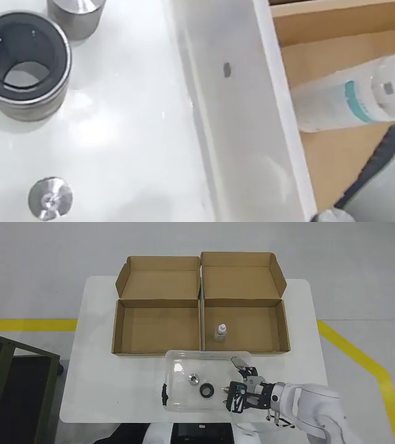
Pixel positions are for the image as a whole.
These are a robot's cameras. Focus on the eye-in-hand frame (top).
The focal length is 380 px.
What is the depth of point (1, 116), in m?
0.256
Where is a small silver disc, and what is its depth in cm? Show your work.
Location: (50, 198)
Edge pixels: (29, 208), (71, 189)
Apparent size = √((71 - 29)² + (208 - 189)²) = 46 px
Real size ≈ 3.0 cm
Distance from the camera = focal length × real size / apparent size = 380 × 3.0 / 46 = 24.8 cm
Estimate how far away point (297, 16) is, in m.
0.245
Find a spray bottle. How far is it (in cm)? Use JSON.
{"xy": [386, 94], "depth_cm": 20.8}
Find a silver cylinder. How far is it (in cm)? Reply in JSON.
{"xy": [75, 1], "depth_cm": 22.6}
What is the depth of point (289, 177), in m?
0.194
